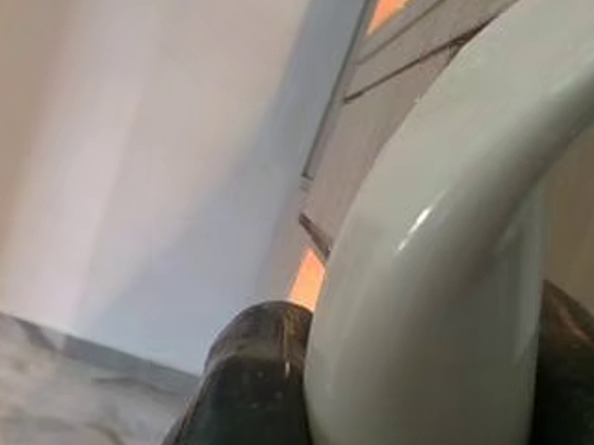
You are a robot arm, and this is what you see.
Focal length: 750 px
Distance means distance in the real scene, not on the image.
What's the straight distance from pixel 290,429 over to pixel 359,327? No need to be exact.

about 0.01 m

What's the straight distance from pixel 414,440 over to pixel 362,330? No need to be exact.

about 0.01 m

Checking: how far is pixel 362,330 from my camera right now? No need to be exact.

about 0.06 m

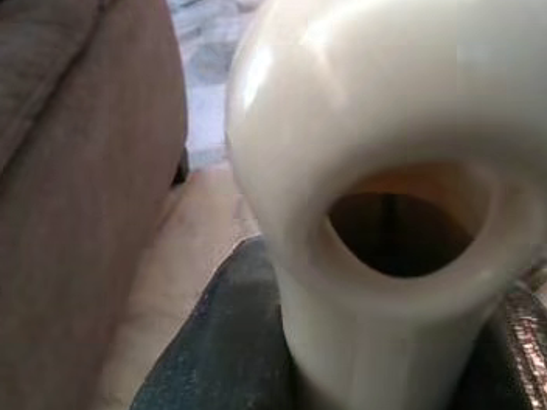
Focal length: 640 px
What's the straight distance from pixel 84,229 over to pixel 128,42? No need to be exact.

about 0.33 m

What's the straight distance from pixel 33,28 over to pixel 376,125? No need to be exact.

about 0.91 m

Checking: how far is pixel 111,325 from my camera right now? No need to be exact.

about 0.97 m

